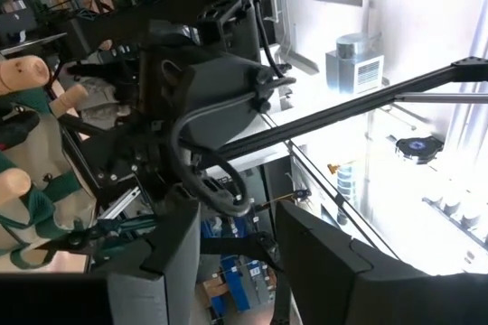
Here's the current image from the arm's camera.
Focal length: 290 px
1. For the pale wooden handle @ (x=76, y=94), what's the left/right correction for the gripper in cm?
left 16
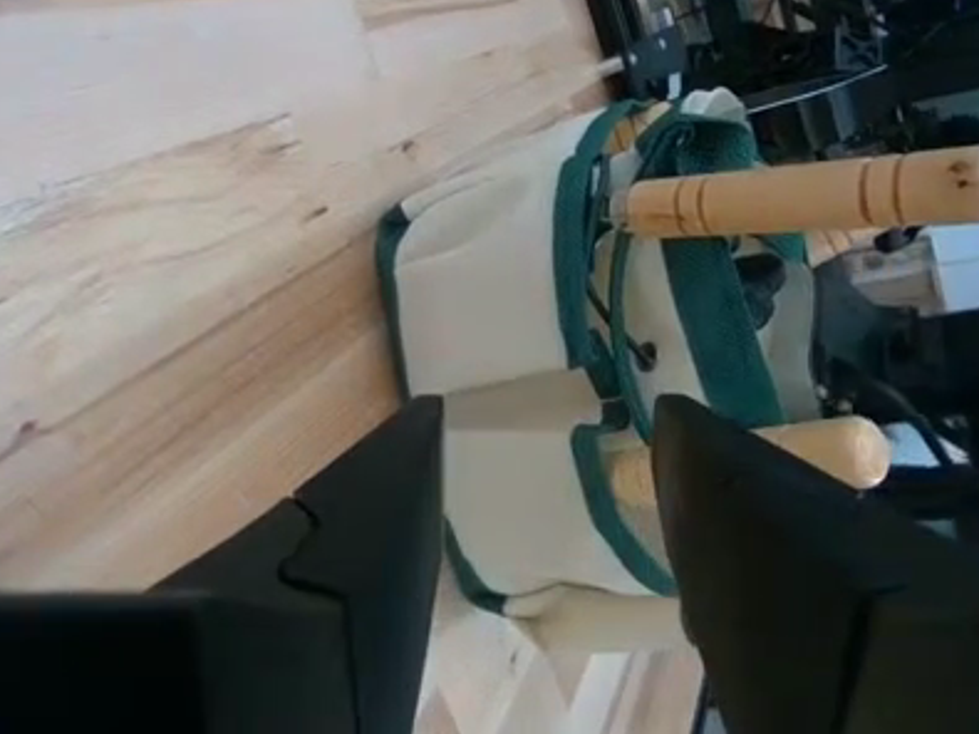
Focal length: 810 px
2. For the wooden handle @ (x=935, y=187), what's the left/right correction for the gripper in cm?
right 9
